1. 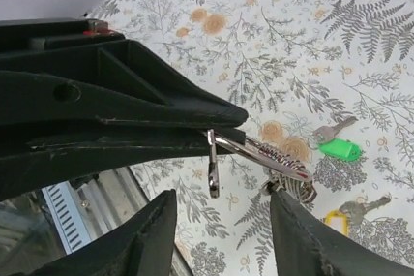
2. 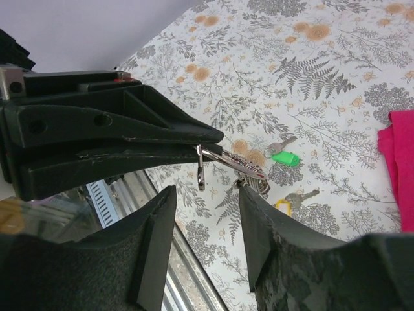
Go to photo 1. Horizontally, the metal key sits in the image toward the right.
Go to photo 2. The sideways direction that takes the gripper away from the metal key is left.
